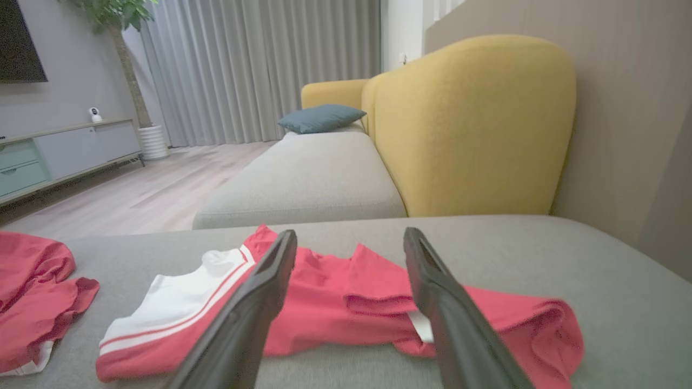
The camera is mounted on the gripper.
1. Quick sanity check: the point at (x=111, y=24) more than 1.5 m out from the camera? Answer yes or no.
Yes
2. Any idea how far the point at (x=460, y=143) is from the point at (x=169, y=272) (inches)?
The vector from the point at (x=460, y=143) to the point at (x=169, y=272) has a length of 21.6 in.
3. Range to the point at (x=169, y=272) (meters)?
The camera sees the point at (x=169, y=272) at a depth of 0.360 m.
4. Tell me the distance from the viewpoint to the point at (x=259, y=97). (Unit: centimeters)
The point at (x=259, y=97) sits 350.9 cm from the camera.
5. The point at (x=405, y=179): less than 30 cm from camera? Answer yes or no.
No
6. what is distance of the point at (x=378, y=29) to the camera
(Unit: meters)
The distance from the camera to the point at (x=378, y=29) is 3.206 m.
